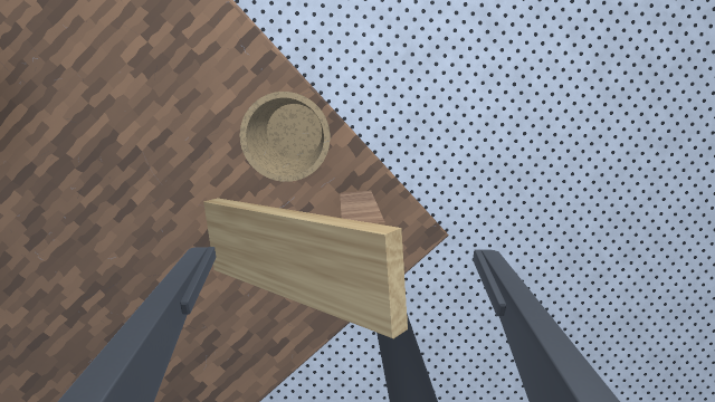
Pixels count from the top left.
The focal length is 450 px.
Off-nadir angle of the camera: 12 degrees
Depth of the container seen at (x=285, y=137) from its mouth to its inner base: 9 centimetres
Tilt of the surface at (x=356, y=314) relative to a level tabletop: 46 degrees
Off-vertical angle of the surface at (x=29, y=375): 90 degrees
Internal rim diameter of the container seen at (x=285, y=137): 6 centimetres
